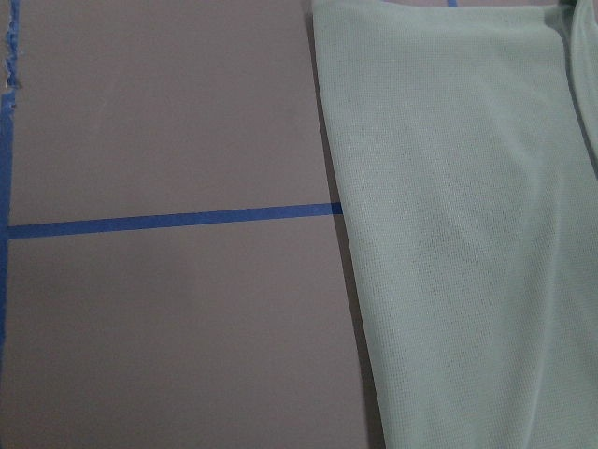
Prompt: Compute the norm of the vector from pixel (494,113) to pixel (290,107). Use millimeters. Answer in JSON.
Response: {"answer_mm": 188}

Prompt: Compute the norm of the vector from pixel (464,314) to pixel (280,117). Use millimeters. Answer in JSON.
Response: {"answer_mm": 219}

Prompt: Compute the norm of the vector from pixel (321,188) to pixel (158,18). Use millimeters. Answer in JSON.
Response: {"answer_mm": 204}

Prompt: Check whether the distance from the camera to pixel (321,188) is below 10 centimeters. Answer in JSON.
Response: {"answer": false}

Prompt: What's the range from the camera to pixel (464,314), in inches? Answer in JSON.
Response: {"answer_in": 13.5}

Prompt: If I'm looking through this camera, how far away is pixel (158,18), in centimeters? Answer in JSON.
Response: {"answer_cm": 37.3}

